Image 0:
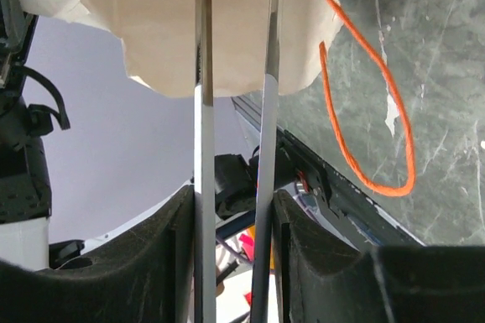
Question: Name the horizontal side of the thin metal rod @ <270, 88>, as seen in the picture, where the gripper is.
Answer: left

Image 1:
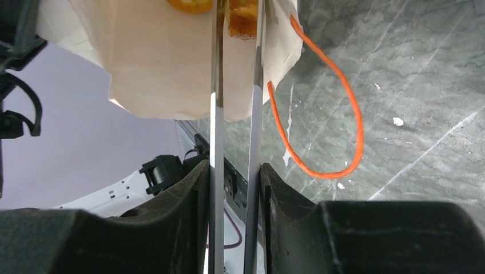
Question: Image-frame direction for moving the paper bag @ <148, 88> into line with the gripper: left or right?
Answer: right

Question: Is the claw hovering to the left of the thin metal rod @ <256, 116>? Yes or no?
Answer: yes

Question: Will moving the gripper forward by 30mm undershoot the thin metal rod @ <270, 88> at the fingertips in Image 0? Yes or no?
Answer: no

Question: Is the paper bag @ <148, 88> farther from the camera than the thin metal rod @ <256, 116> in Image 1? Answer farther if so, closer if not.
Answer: farther

